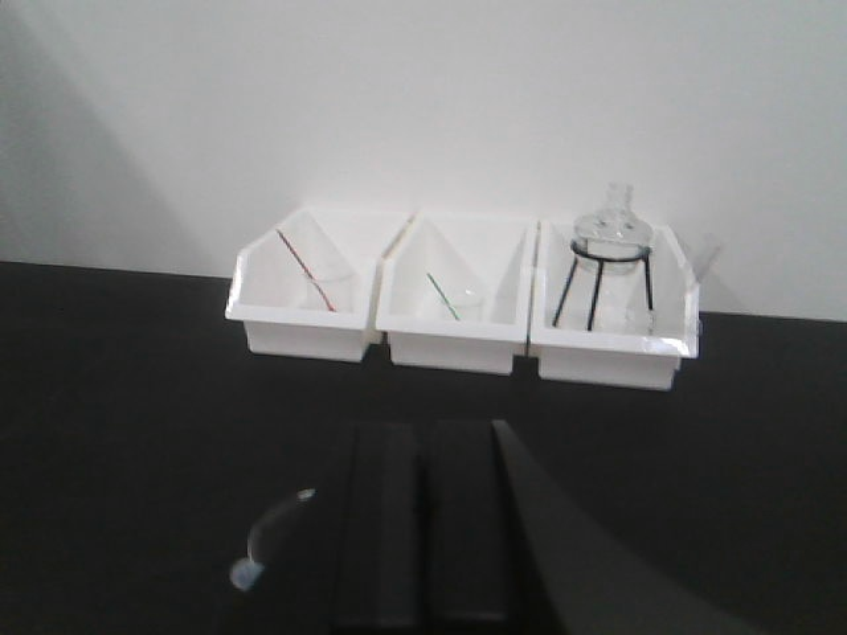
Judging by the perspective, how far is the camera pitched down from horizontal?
26°
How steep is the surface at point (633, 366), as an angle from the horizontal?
77°
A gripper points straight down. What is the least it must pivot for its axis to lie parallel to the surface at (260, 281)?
10°
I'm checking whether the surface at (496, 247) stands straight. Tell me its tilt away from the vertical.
2°
